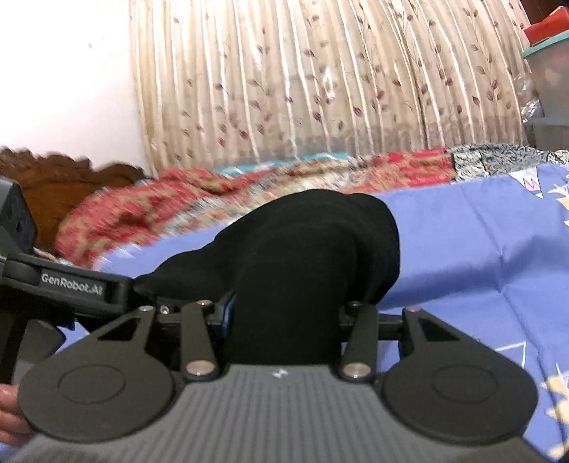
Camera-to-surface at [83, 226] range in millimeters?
836 mm
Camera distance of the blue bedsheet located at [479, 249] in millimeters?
331 mm
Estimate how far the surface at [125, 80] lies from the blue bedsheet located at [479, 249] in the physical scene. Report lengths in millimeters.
1800 mm
